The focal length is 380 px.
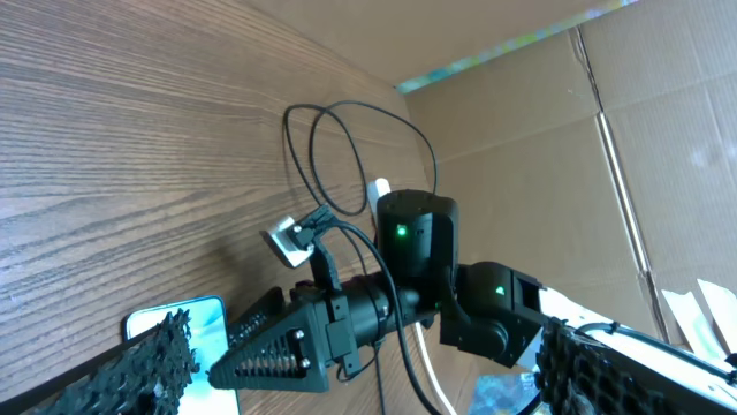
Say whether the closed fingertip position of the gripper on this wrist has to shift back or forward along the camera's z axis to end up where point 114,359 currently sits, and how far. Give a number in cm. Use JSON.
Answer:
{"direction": "back", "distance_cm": 2.4}

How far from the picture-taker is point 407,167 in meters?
0.913

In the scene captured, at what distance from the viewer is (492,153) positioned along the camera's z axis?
97.0 centimetres

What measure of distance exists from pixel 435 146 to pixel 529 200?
10.96 inches

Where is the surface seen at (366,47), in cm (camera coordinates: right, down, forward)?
(-0.5, -31.2, 72.5)

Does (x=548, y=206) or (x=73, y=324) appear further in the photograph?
(x=548, y=206)

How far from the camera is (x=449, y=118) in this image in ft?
3.287

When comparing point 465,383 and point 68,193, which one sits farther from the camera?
point 465,383

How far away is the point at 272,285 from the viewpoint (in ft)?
1.321

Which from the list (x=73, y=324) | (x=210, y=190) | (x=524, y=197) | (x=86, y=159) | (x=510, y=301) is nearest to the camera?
(x=73, y=324)

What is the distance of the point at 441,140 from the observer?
1.017 m

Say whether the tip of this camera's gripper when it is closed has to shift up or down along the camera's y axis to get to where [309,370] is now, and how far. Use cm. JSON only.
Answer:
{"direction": "down", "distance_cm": 8.1}

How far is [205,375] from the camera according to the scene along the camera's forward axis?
0.297m

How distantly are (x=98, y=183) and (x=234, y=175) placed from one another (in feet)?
0.446

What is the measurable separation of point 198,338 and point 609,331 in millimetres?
344

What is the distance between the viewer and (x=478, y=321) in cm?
30.4

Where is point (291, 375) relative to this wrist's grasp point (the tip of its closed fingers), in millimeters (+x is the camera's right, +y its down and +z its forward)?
(-55, 86, 172)

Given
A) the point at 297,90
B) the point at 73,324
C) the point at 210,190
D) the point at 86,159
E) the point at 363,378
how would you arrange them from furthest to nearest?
1. the point at 297,90
2. the point at 363,378
3. the point at 210,190
4. the point at 86,159
5. the point at 73,324

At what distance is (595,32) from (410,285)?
33.76 inches

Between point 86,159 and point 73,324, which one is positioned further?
point 86,159

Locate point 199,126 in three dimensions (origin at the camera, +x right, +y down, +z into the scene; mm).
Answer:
(-168, -81, 369)

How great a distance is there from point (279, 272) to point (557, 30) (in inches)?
34.32

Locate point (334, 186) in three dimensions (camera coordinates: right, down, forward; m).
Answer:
(-0.053, -0.034, 0.574)

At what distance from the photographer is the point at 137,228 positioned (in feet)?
0.944

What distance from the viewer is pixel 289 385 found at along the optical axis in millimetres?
264

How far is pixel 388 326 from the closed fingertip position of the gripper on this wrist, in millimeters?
234

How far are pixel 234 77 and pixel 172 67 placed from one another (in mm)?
84
